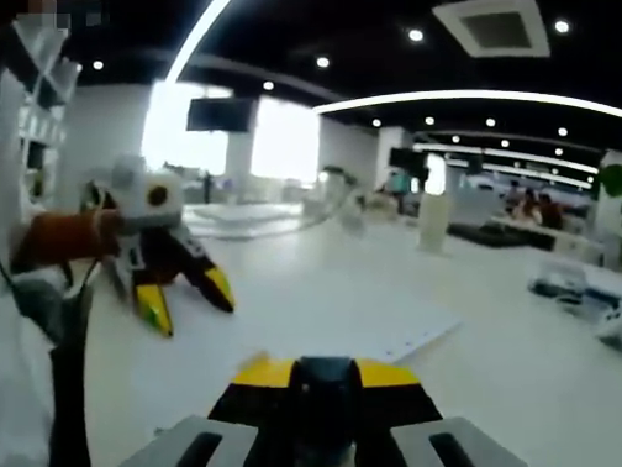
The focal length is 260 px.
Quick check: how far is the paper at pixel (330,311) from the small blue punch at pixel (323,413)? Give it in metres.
0.176 metres.
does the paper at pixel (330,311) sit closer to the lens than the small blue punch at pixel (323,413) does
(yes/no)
No.
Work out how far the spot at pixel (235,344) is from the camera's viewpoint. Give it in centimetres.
18.7 centimetres.
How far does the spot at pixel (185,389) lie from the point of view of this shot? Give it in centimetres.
12.9 centimetres.
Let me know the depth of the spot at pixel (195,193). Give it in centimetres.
232.6 centimetres.
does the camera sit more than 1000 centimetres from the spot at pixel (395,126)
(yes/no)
No.
